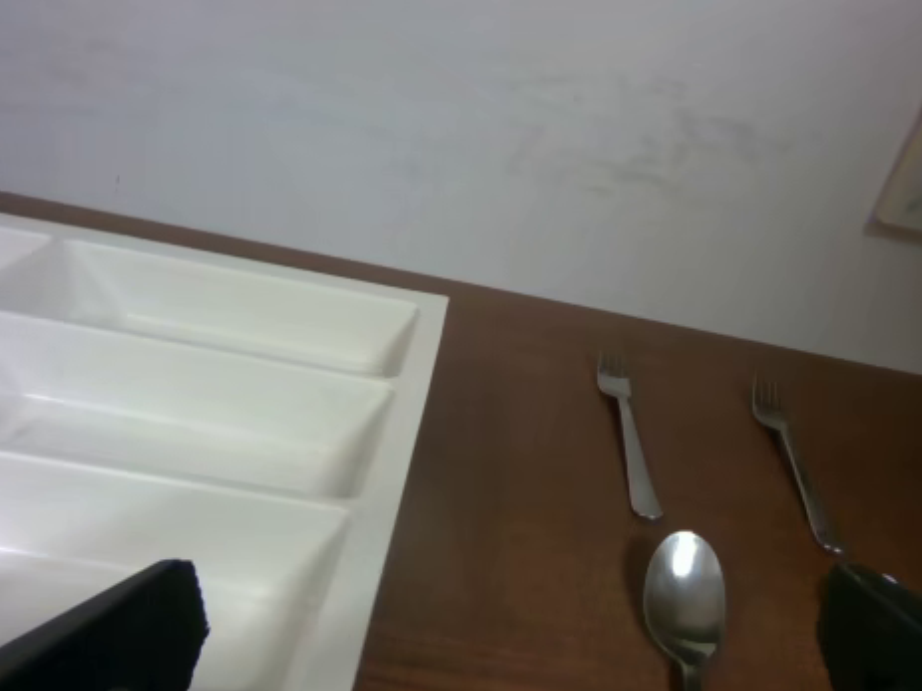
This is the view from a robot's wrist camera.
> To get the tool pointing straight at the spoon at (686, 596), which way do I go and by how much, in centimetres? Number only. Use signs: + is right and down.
[8.4, 15.7]
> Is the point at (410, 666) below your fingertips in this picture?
yes
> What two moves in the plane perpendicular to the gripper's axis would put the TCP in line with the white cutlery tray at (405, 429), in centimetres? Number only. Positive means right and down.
[-5.0, 9.4]
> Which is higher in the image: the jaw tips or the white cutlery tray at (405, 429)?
the white cutlery tray at (405, 429)
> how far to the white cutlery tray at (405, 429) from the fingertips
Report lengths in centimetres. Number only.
22.9
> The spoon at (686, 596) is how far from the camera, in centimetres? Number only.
30.2
